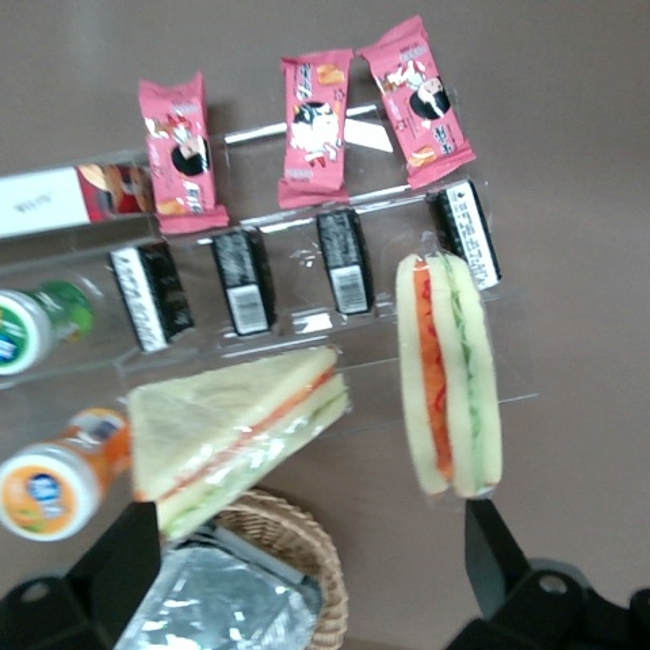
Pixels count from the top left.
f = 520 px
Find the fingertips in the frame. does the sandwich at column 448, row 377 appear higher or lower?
Higher.
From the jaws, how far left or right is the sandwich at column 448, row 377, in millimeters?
65 mm right.
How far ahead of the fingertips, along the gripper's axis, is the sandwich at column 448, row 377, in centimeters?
14.3 cm.
